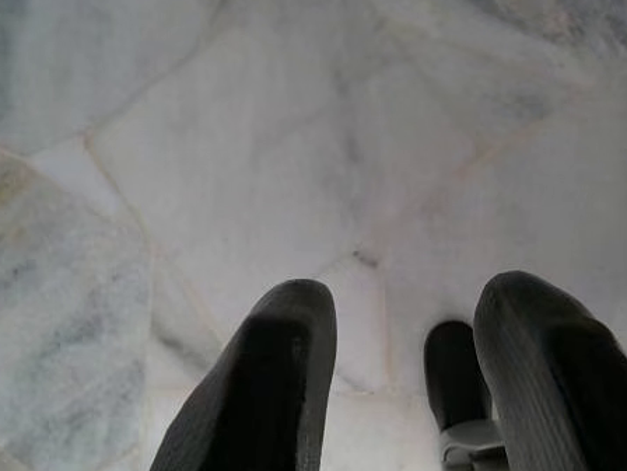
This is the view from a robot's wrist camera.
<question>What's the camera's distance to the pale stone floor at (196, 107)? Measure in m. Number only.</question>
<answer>0.736</answer>
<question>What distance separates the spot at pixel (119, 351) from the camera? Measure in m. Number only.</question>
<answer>0.722</answer>
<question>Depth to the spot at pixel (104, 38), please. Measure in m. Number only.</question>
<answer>0.769</answer>
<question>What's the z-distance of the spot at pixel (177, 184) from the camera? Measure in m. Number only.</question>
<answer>0.729</answer>
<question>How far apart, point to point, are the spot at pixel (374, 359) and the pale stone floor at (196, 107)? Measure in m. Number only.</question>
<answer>0.381</answer>
